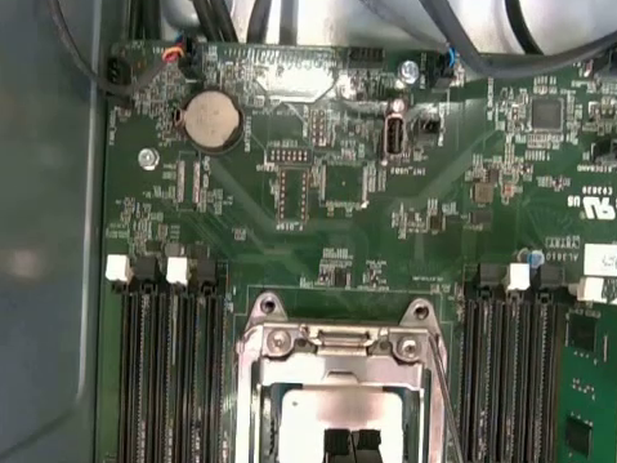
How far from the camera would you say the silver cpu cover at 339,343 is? Around 18.0 cm.
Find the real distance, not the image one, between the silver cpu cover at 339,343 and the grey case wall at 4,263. Around 10.6 cm.
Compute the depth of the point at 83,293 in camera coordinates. Around 18.2 cm.
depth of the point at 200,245 Around 18.7 cm.
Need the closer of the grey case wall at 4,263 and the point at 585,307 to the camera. The grey case wall at 4,263.
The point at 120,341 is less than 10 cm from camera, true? No.
